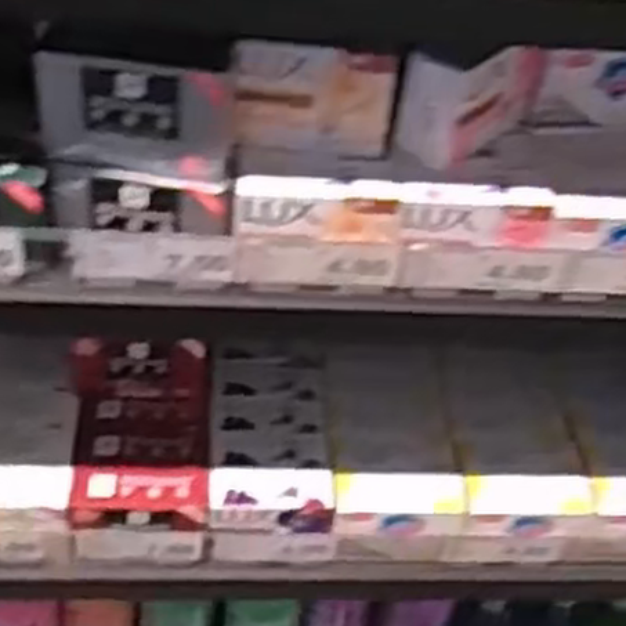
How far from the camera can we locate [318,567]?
81.6 cm

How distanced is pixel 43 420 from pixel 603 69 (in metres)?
0.461

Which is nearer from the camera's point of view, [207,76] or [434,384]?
[207,76]

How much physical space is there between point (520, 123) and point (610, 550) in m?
0.356

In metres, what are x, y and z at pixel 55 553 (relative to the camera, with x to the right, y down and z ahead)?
(-0.186, 0.174, 0.784)

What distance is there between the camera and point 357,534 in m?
0.797

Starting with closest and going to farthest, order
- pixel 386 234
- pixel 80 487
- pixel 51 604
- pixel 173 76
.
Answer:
1. pixel 173 76
2. pixel 386 234
3. pixel 80 487
4. pixel 51 604

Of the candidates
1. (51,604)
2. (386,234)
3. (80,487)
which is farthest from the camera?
(51,604)

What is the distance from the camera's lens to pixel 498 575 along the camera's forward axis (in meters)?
0.855

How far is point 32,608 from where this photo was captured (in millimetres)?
866

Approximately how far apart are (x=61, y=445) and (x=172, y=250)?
0.245 meters

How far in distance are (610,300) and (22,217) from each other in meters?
0.349

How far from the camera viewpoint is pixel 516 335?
948mm

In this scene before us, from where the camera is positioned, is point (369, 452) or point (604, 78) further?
point (369, 452)

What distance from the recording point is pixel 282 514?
30.62 inches

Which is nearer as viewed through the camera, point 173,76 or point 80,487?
point 173,76

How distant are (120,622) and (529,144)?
527mm

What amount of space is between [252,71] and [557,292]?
0.721 ft

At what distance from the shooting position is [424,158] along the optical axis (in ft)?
2.035

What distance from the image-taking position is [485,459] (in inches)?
32.91

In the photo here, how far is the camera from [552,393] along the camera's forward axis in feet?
2.943

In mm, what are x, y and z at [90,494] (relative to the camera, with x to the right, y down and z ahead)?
(-156, 127, 759)

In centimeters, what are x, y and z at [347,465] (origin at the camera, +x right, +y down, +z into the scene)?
(2.6, 11.3, 81.0)
